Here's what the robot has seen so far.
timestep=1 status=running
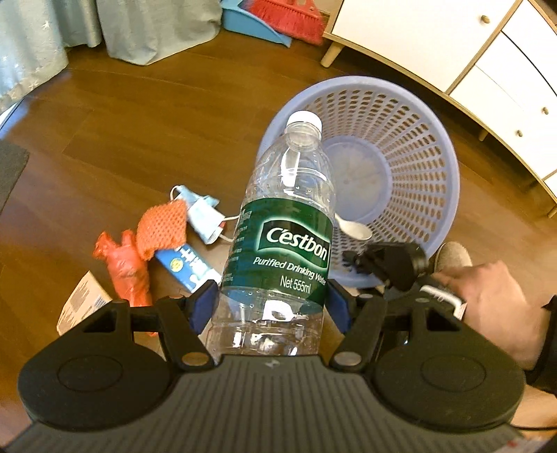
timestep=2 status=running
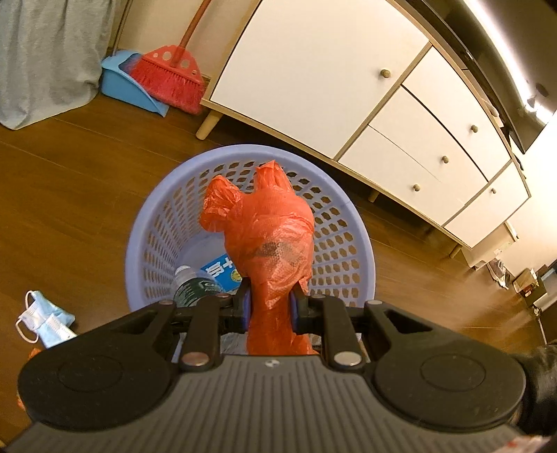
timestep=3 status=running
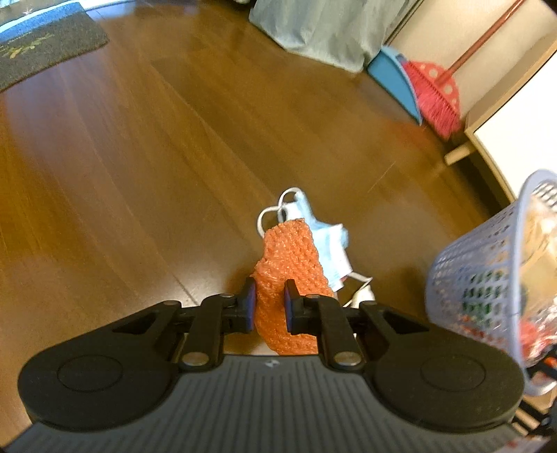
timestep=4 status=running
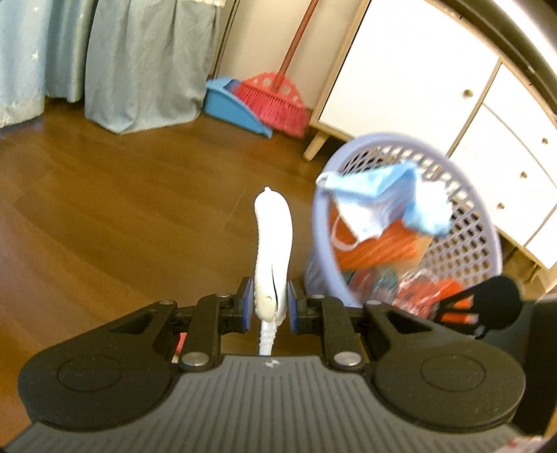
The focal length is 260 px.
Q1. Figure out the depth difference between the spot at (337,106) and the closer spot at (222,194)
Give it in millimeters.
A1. 91

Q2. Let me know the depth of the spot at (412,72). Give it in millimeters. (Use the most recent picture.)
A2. 500

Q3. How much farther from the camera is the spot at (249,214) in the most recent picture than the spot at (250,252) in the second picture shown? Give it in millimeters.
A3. 375

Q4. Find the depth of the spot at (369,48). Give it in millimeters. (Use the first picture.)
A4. 572

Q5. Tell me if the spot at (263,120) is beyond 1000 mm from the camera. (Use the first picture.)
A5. no

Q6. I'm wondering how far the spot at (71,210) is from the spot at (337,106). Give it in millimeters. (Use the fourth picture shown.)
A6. 647

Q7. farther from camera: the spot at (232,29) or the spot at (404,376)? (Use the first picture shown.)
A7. spot at (232,29)

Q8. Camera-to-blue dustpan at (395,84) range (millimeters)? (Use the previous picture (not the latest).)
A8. 639

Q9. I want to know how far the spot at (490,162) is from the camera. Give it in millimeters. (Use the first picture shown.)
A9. 697

